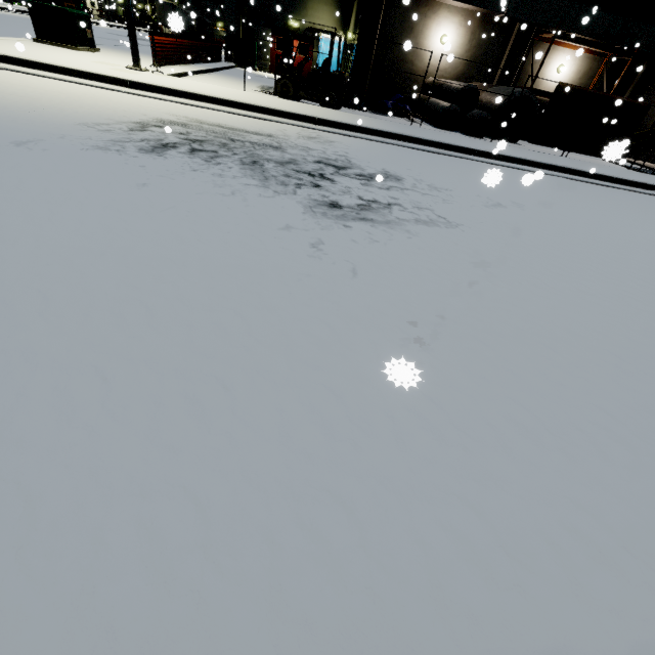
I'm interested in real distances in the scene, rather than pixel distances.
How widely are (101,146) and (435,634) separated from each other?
21.0 feet

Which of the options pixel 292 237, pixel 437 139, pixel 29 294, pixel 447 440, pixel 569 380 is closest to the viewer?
pixel 447 440

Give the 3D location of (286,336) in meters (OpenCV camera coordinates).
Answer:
(-0.29, 0.06, 2.29)

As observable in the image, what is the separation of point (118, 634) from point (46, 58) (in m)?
13.3

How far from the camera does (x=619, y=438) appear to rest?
2.10m

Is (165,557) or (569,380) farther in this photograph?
(569,380)

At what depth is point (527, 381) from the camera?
7.84 feet

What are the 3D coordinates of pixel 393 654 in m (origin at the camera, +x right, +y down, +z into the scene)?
(0.23, 1.13, 1.13)

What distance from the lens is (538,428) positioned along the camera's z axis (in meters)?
2.05

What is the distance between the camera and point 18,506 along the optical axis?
1274 millimetres

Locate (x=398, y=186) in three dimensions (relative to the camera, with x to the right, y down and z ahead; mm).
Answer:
(1298, -2568, 5977)

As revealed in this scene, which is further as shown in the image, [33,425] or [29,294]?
[29,294]

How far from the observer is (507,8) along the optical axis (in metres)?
15.4

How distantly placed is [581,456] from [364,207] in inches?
152

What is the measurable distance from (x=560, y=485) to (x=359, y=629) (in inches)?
51.6

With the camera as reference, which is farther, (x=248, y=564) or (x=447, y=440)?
(x=447, y=440)

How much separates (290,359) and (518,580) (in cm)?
155

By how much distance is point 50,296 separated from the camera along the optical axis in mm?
2193

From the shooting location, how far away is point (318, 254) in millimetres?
3350

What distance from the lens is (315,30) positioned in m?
11.0

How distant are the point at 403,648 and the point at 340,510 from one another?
49cm

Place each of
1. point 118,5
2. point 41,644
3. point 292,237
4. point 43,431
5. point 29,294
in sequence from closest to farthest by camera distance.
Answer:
point 41,644, point 43,431, point 29,294, point 292,237, point 118,5

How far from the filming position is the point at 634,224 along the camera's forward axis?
277 inches
